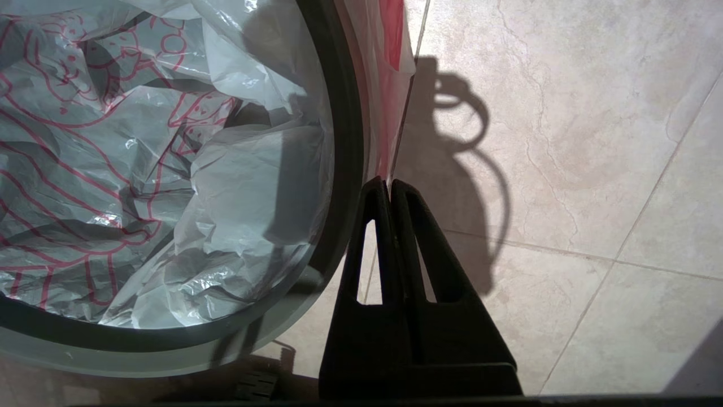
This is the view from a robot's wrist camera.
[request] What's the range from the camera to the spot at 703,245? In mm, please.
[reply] 434
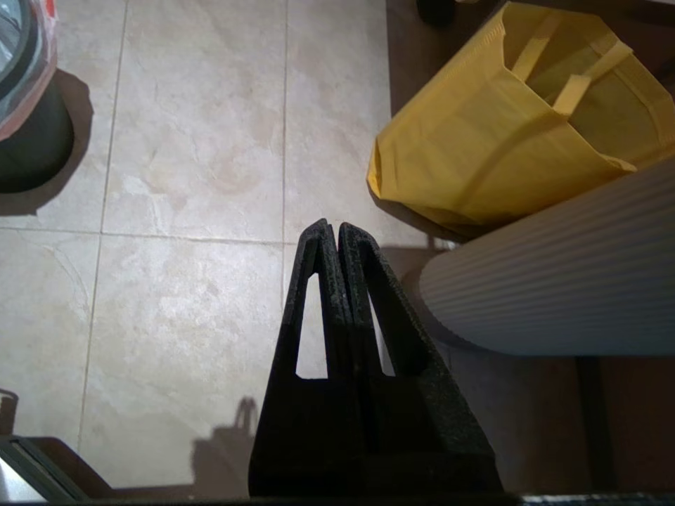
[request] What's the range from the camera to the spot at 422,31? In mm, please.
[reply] 953
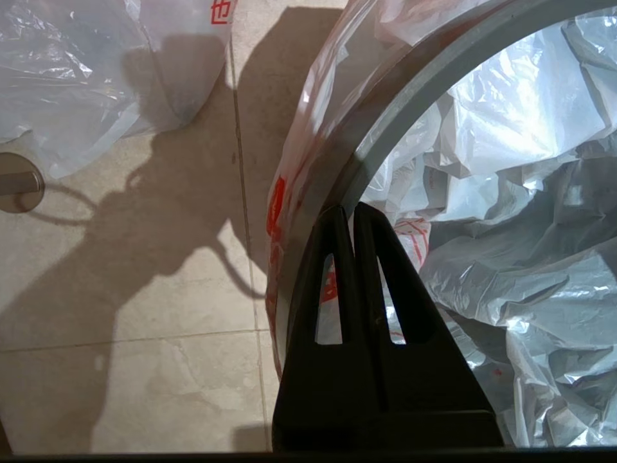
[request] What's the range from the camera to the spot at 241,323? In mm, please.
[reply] 471
